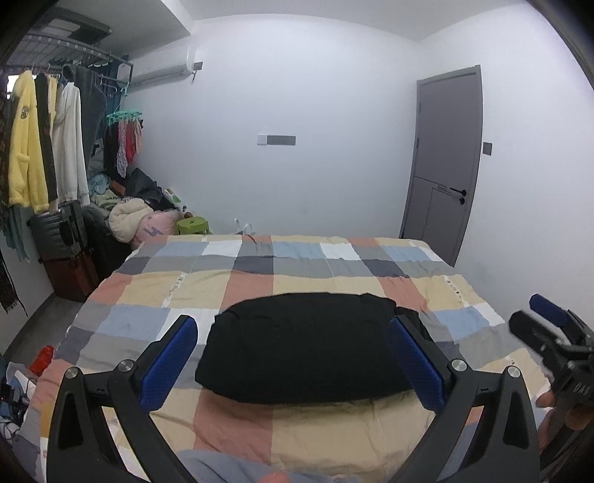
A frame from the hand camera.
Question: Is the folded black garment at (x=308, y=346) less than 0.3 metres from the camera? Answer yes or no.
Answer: No.

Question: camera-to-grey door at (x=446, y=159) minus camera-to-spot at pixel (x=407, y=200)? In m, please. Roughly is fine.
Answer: Approximately -0.7 metres.

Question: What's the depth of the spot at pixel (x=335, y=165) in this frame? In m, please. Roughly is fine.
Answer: Approximately 2.0 metres.

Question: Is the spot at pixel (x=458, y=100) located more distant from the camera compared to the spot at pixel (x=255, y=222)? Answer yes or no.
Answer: No.

